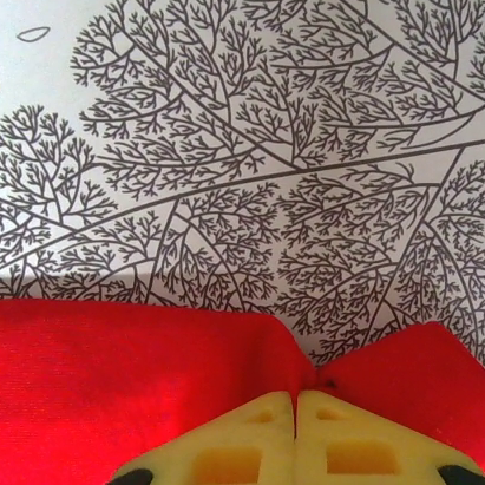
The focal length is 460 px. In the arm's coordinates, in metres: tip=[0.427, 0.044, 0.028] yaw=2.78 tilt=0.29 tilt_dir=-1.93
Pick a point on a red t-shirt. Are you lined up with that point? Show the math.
Red t-shirt: pixel (50, 404)
Where the gripper would land: (292, 383)
Gap right in the picture ≈ -0.049 m
Gap up in the picture ≈ 0.004 m
Picture right, in the arm's axes = (cos(yaw), sin(yaw)) = (cos(2.78), sin(2.78)) = (-0.935, 0.354)
Picture up, in the arm's axes = (-sin(yaw), cos(yaw)) = (-0.354, -0.935)
Move = gap right × picture right + gap up × picture up = -0.049 × (-0.935, 0.354) + 0.004 × (-0.354, -0.935) = (0.044, -0.021) m
New position = tip + move = (0.427, 0.044) + (0.044, -0.021) = (0.471, 0.023) m
Length of the move = √(0.044² + (-0.021)²) = 0.049 m
Lined up (within 0.02 m)? 0.049 ≥ 0.02, so no
